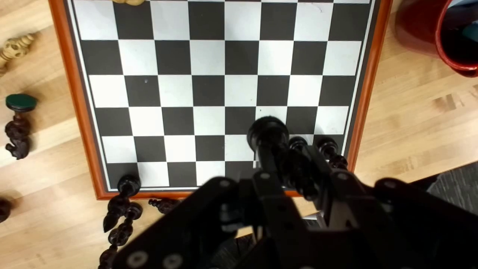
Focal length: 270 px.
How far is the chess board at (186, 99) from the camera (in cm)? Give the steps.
Physical size ≈ 36.7 cm
Endpoints: (73, 99), (368, 99)
Size in the image = 368 − 73 = 295 px
Distance = focal length × physical size ÷ size in the image = 270 × 36.7 ÷ 295 = 33.6 cm
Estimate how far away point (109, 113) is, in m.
0.341
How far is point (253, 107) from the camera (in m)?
0.345
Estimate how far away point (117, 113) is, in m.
0.342
